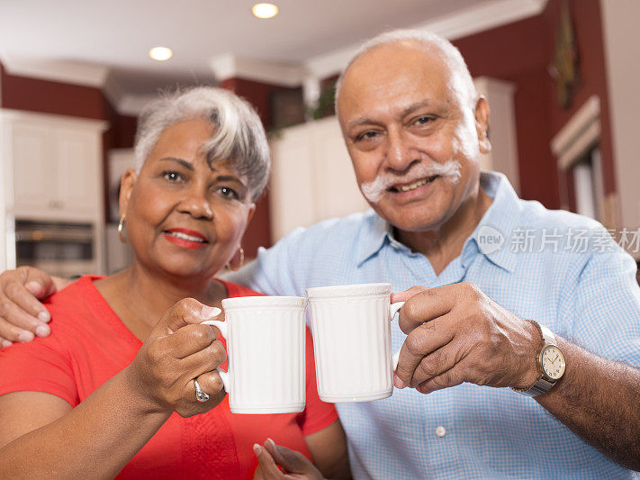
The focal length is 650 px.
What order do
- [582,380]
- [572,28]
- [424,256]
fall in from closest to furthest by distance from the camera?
[582,380] → [424,256] → [572,28]

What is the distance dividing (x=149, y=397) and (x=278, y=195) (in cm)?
612

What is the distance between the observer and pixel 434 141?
142cm

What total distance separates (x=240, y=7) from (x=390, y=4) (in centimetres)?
129

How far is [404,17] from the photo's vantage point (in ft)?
19.4

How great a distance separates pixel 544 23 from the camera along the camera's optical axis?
5.58m

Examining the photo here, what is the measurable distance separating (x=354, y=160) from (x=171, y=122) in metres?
0.42

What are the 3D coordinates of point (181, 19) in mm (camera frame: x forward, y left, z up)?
(5725, 1214, 1931)

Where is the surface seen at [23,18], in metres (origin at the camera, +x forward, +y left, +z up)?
(5.73, 2.60, 1.94)

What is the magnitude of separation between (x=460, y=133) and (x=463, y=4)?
15.7ft

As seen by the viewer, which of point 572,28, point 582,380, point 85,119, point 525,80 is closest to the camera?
point 582,380

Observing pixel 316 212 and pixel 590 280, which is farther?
pixel 316 212

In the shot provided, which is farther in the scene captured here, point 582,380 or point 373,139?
point 373,139

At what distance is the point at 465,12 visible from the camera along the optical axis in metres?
5.89

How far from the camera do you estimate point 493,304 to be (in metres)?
0.89

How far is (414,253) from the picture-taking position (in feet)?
4.93

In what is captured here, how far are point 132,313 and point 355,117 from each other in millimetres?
646

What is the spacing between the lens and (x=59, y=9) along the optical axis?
18.1 feet

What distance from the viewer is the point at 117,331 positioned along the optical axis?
1313mm

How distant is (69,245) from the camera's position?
21.4 feet

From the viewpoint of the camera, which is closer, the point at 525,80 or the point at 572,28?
the point at 572,28

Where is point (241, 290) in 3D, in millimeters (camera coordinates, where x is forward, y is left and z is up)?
(1570, 188, -121)

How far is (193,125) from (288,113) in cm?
566
